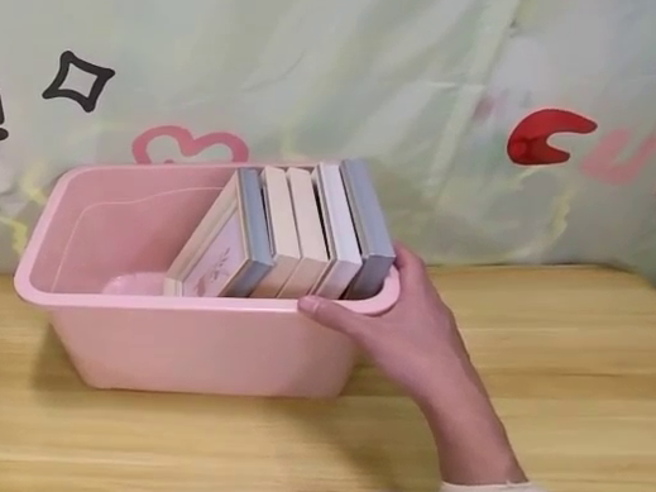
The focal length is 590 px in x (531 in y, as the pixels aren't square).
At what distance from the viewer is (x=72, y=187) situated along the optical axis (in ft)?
1.882

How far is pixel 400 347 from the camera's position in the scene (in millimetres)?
450

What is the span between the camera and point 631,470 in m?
0.600

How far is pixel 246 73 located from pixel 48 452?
1.417 ft

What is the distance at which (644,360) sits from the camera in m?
0.687

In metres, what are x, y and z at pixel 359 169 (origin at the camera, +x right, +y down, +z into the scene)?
(0.027, -0.079, 0.580)

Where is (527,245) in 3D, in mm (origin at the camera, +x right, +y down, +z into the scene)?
(216, -3, 777)

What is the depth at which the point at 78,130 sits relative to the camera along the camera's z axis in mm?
559

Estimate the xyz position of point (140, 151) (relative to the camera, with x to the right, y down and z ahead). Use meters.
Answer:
(-0.194, -0.111, 0.602)

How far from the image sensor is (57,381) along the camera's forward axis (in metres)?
0.585

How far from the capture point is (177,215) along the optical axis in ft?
2.173

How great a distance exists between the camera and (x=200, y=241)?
0.632 metres

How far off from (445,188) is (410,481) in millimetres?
319

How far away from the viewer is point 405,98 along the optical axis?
575 mm
